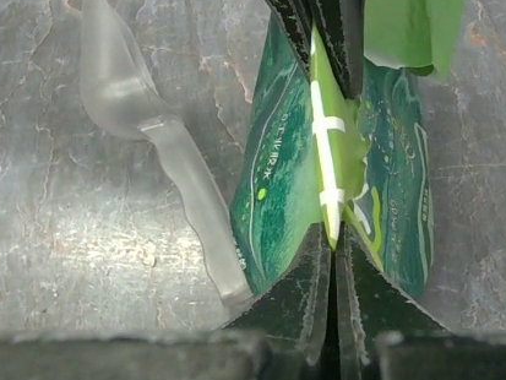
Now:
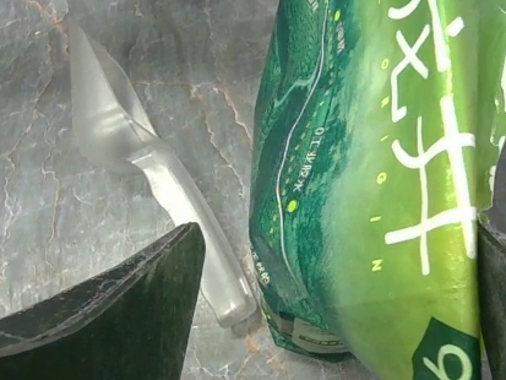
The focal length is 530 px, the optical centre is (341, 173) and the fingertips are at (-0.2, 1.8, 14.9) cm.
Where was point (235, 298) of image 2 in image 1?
[238, 278]
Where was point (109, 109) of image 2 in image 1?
[123, 73]
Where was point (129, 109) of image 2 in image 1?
[140, 74]
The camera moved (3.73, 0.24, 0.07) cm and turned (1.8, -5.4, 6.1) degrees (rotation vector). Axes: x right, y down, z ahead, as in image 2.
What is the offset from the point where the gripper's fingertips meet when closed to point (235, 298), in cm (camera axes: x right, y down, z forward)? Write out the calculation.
In image 1: (238, 278)
Lens distortion: small
Without the rotation = (238, 278) rotated by (-1.8, 5.4, -6.1) degrees = (301, 302)
Shift in x = 301 − 235 = 66 px
Pixels from centre = 301 − 341 = -40 px
Depth = (focal length × move right − pixels from centre × move ahead) ÷ shift = (530 × 3.73 − (-40) × 0.07) ÷ 66 = (1976.9 − (-2.8)) ÷ 66 = 1979.7 ÷ 66 = 30.0 cm
Right of the camera = (x − centre x) × depth ÷ focal length = (235 − 341) × 30.0 ÷ 530 = -6.0 cm
Down from the camera = (y − centre y) × depth ÷ focal length = (298 − 173) × 30.0 ÷ 530 = 7.1 cm
Offset = (right, down, depth) − fingertips = (-6.0, 7.1, 30.0) − (-0.2, 1.8, 14.9) = (-5.8, 5.3, 15.1) cm
Is that point where the fingertips would close? no
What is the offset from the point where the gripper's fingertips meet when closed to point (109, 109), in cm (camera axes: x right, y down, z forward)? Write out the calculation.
In image 1: (123, 73)
Lens distortion: small
Without the rotation = (123, 73) rotated by (-1.8, 5.4, -6.1) degrees = (172, 113)
Shift in x = 172 − 109 = 63 px
Pixels from centre = 172 − 341 = -169 px
Depth = (focal length × move right − pixels from centre × move ahead) ÷ shift = (530 × 3.73 − (-169) × 0.07) ÷ 63 = (1976.9 − (-11.83)) ÷ 63 = 1988.73 ÷ 63 = 31.6 cm
Right of the camera = (x − centre x) × depth ÷ focal length = (109 − 341) × 31.6 ÷ 530 = -13.8 cm
Down from the camera = (y − centre y) × depth ÷ focal length = (109 − 173) × 31.6 ÷ 530 = -3.8 cm
Offset = (right, down, depth) − fingertips = (-13.8, -3.8, 31.6) − (-0.2, 1.8, 14.9) = (-13.6, -5.6, 16.7) cm
Is that point where the fingertips would close? no
